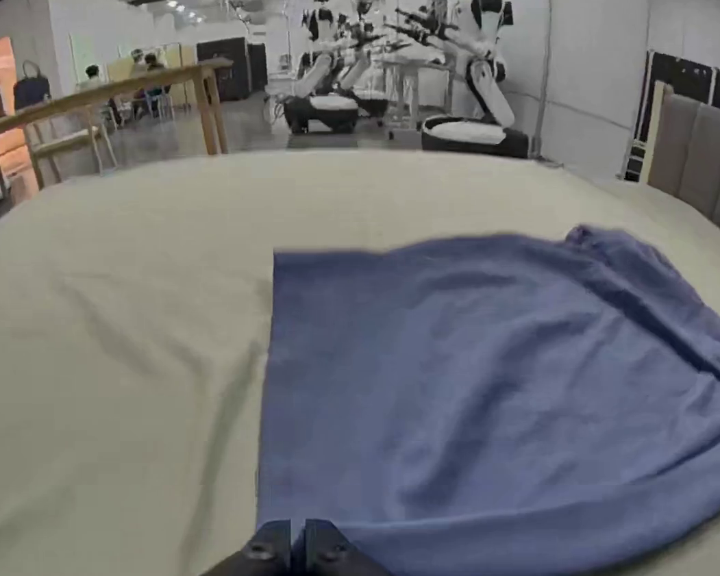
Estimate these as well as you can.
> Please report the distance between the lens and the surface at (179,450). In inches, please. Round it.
I'd say 9 inches.
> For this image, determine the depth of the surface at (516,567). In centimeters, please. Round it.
I'd say 14 centimeters.
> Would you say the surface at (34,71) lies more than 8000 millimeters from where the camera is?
No.
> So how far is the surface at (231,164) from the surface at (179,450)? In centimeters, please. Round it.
About 83 centimeters apart.
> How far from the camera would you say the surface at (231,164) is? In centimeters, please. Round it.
Estimated at 91 centimeters.
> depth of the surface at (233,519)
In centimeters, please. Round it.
Maybe 19 centimeters.
